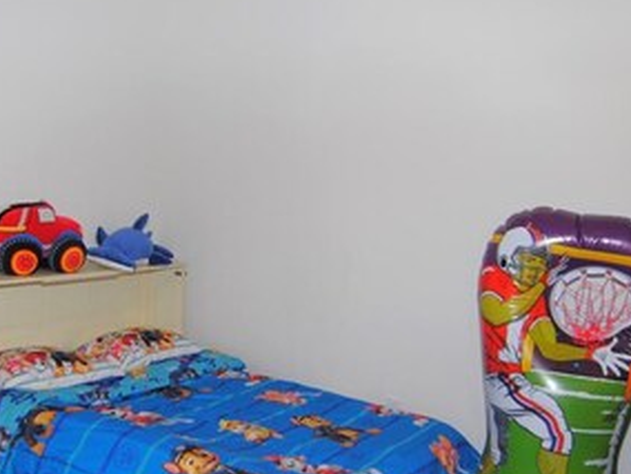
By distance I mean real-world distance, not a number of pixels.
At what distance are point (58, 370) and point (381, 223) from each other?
5.25 ft

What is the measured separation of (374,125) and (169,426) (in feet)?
5.52

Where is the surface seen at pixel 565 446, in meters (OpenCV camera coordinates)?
(0.89, 0.75, 2.63)

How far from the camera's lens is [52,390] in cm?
284

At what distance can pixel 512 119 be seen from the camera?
3172 mm

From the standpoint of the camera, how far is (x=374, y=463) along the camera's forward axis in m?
2.48

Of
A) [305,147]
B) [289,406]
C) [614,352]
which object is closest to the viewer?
[614,352]

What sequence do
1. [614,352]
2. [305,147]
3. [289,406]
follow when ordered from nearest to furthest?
1. [614,352]
2. [289,406]
3. [305,147]

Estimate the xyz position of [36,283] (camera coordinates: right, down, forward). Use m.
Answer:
(-1.25, 0.21, 3.15)

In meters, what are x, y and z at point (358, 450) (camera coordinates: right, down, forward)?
(0.15, 0.77, 2.59)

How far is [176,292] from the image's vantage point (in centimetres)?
394

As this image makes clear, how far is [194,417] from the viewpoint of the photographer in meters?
2.79

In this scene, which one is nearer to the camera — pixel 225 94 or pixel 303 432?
pixel 303 432

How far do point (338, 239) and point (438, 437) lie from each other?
113 cm

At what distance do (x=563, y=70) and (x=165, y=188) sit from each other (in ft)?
6.92

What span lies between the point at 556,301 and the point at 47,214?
85.3 inches

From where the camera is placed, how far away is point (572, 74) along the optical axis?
3062 millimetres

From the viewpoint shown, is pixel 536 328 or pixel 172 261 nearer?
pixel 536 328

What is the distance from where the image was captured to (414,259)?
3.38 m

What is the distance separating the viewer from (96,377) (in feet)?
10.1

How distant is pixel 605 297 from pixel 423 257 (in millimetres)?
937

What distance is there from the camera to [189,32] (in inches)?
156

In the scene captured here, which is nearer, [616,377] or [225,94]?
[616,377]
